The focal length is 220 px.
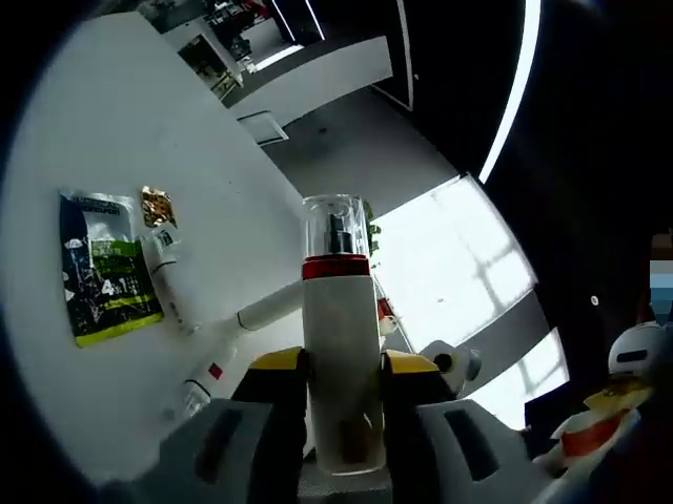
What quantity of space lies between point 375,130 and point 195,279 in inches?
132.53

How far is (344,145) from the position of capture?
3003 millimetres

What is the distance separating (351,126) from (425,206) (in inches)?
67.55

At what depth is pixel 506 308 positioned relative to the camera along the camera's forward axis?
1995mm

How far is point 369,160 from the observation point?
2.863 meters

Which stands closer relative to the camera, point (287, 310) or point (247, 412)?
point (247, 412)

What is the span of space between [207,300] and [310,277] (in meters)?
0.241

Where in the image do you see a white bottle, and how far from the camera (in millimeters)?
[338,315], 102 millimeters

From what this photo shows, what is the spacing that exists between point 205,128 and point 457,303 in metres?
2.578

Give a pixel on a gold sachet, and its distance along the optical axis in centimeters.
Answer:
(158,206), 23.4 centimeters

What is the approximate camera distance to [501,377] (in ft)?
5.789

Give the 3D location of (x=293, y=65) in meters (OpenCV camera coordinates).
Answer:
(-0.562, -2.202, 1.905)

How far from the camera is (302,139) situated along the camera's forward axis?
3193mm

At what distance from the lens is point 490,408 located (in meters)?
1.674

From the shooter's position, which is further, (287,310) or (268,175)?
(268,175)

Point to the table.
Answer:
(126, 116)

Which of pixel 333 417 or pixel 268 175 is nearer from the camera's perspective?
pixel 333 417

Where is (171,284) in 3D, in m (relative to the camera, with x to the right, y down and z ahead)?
(-0.187, 0.037, 0.192)

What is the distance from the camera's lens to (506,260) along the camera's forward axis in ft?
6.981

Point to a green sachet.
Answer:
[104,268]

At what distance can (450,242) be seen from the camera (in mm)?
2385
